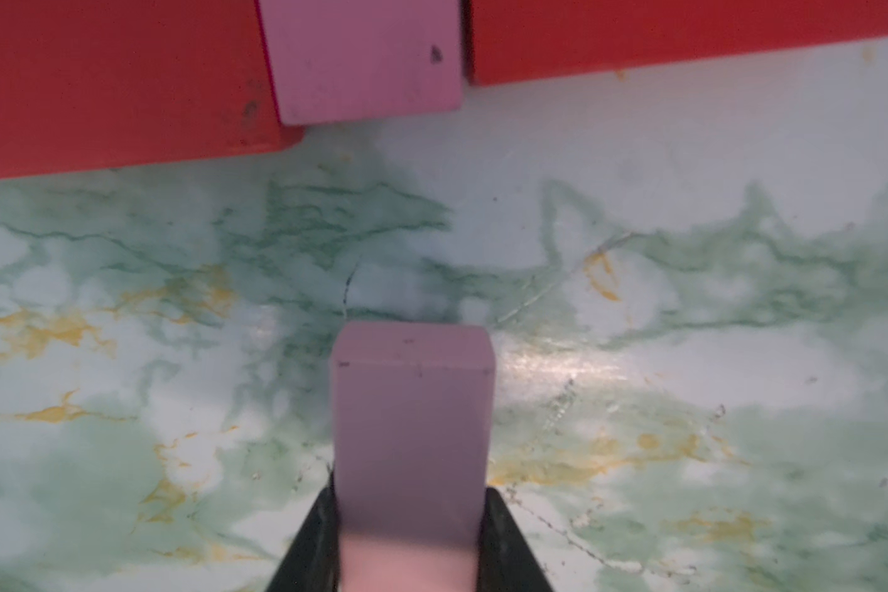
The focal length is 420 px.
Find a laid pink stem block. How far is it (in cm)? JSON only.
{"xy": [412, 374], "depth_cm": 7.4}
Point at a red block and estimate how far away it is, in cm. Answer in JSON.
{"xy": [70, 54], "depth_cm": 6.5}
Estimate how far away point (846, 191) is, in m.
0.084
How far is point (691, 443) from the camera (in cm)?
10.4
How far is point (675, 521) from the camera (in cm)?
11.4
